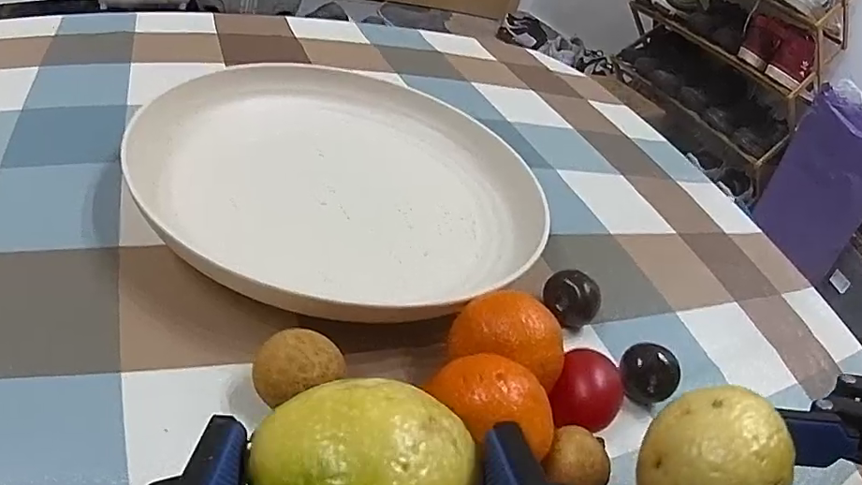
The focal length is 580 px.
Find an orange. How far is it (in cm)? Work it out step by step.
Pixel: (507, 322)
Edges: (458, 316), (563, 351)
Apparent size = √((563 − 458)² + (351 − 316)²) = 111 px
Real size ≈ 4.2 cm
Depth = focal length × real size ÷ apparent size = 580 × 4.2 ÷ 111 = 21.9 cm
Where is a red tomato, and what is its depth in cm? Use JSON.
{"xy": [591, 394], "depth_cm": 20.5}
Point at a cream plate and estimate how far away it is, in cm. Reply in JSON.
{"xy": [320, 191], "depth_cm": 30.7}
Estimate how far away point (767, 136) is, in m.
1.405
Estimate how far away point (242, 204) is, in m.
0.284
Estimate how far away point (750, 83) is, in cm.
153.2
